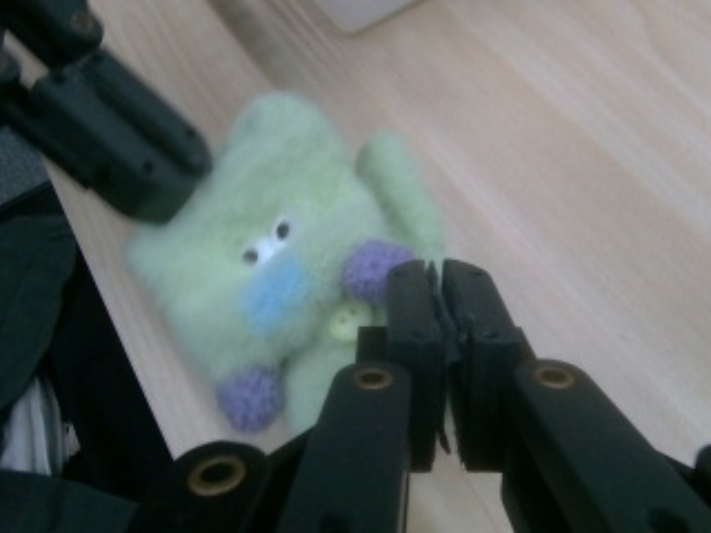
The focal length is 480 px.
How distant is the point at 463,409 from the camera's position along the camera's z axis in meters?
0.079

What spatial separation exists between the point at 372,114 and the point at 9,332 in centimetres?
23.6

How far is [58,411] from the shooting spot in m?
0.279

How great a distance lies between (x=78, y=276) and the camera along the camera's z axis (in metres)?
0.282

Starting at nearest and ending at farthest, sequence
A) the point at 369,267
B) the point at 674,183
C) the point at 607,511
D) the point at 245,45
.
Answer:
the point at 607,511 → the point at 369,267 → the point at 674,183 → the point at 245,45

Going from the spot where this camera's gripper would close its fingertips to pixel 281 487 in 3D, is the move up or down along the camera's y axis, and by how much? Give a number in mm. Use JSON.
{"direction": "down", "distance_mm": 20}

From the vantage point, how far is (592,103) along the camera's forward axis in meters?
0.188

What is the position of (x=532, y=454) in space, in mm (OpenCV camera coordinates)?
(24, 26, 65)

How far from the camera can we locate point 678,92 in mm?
184

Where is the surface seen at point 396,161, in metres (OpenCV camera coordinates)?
(0.013, -0.032, 0.145)

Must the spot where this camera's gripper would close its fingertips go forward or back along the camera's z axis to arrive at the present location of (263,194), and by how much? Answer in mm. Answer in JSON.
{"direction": "forward", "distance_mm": 33}

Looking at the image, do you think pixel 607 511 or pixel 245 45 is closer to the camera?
pixel 607 511

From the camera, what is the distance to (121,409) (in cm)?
25.3

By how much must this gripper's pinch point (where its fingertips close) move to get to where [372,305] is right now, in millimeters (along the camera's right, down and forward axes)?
(-12, 3, 9)

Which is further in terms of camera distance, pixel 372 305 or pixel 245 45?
pixel 245 45

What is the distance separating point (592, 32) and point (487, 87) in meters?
0.055

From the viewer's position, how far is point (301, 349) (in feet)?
0.437

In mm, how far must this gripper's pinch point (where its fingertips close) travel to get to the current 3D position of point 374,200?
37

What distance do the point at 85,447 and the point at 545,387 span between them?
10.29 inches

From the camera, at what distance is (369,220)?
12.9 centimetres

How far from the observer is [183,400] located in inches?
6.63

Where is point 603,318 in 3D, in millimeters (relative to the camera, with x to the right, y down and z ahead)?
(82, 17, 154)

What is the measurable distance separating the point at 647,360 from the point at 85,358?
0.265 m

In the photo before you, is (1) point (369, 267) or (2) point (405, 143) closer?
(1) point (369, 267)

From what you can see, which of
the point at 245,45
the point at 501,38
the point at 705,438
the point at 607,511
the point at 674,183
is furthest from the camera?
the point at 245,45

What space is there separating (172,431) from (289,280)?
72 millimetres

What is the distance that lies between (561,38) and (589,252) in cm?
10.3
